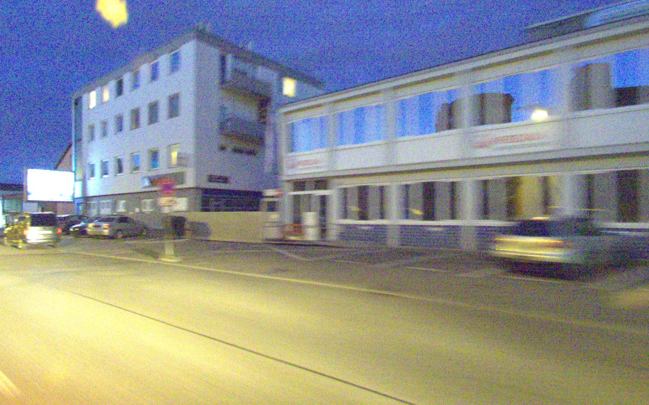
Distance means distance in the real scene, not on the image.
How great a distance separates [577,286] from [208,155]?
71.3 feet

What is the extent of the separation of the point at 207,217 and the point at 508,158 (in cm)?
1691

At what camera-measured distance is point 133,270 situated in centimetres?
1100

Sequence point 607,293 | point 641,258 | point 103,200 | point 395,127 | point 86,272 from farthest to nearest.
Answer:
1. point 103,200
2. point 395,127
3. point 641,258
4. point 86,272
5. point 607,293

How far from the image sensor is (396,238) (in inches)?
649

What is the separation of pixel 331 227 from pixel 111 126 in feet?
77.0

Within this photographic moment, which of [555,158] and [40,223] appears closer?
[555,158]

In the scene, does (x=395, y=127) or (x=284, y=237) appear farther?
(x=284, y=237)

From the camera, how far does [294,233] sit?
66.2 feet

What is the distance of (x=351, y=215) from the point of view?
703 inches

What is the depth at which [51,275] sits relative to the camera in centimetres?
956

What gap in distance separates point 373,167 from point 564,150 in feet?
21.9

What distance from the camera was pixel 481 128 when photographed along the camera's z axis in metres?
14.3

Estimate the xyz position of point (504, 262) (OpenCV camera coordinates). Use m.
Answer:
(4.63, 1.51, 10.59)

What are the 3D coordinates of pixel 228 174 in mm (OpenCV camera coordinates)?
(-6588, -1898, 26910)

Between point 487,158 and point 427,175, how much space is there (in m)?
2.32

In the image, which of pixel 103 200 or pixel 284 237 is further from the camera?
pixel 103 200

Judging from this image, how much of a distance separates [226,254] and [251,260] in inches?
86.1

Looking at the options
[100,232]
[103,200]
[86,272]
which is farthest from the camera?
[103,200]

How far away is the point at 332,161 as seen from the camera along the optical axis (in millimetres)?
18106

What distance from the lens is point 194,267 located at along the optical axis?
40.2 ft

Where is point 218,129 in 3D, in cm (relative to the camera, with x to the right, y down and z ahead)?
(-714, -478, 2630)

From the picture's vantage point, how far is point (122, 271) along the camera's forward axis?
10689mm
